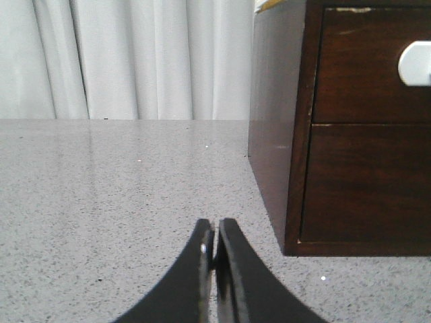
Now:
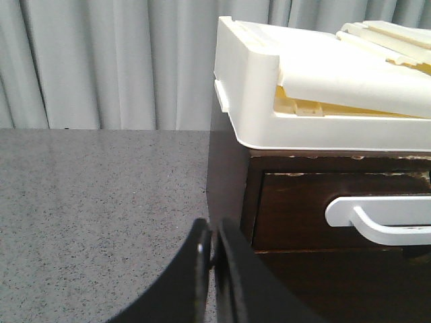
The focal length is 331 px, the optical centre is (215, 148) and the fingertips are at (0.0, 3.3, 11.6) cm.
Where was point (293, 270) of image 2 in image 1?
[362, 154]
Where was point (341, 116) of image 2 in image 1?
out of view
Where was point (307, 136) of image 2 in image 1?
out of view
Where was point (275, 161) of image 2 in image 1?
out of view
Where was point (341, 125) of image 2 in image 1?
out of view
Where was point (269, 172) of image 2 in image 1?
[331, 7]
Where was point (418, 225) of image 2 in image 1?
out of view
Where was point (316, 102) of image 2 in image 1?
out of view
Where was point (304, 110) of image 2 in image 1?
out of view
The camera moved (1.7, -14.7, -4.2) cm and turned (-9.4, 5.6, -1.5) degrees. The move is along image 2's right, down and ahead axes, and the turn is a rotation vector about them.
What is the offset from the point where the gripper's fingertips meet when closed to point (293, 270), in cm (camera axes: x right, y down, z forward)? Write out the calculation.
Match in image 1: (362, 154)
Lens distortion: small
Without the rotation = (362, 154) rotated by (9.4, -5.6, 1.5) degrees = (326, 103)
Shift in y = 103 - 270 = -167 px
Pixels from centre = 103 - 148 = -45 px
Depth = (focal length * move down - pixels from centre * move ahead) / shift = (331 * (-14.7) - (-45) * (-4.2)) / (-167) = (-4865.7 - 189) / (-167) = -5054.7 / (-167) = 30.3 cm
Right of the camera ~ 7.0 cm
Down from the camera ~ 11.1 cm
From the fingertips = (right, down, depth) - fingertips = (7.0, 11.1, 30.3) - (0.0, 3.3, 11.6) = (7.0, 7.8, 18.7) cm
Between the fingers? no
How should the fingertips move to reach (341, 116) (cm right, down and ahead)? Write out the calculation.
Match in image 1: out of view, so can't triangulate
Estimated depth ~ 25.2 cm
Right of the camera = (x - centre x) * depth / focal length = (341 - 215) * 25.2 / 331 = 9.6 cm
Down from the camera = (y - centre y) * depth / focal length = (116 - 148) * 25.2 / 331 = -2.4 cm
From the fingertips = (right, down, depth) - fingertips = (9.6, -2.4, 25.2) - (0.0, 3.3, 11.6) = (9.6, -5.7, 13.6) cm
Between the fingers? no
